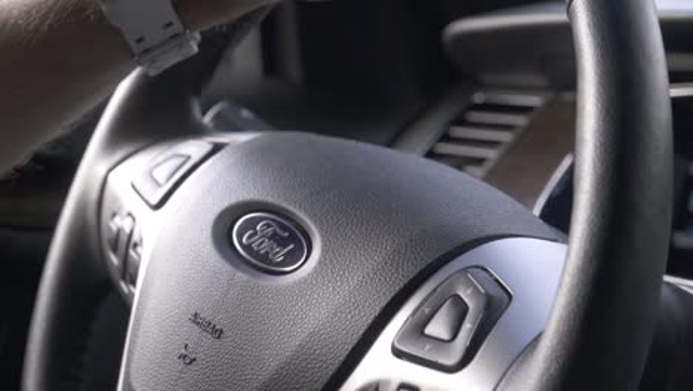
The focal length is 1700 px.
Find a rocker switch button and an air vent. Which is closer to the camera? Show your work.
Rocker switch button: at (447, 320), depth ~ 94.0 cm
Air vent: at (484, 131), depth ~ 153.3 cm
Depths: 94.0 < 153.3
Answer: rocker switch button
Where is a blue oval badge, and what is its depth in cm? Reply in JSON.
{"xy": [271, 242], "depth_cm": 105.9}
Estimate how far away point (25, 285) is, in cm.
169.7
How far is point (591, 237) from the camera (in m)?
0.806
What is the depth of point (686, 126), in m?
1.248
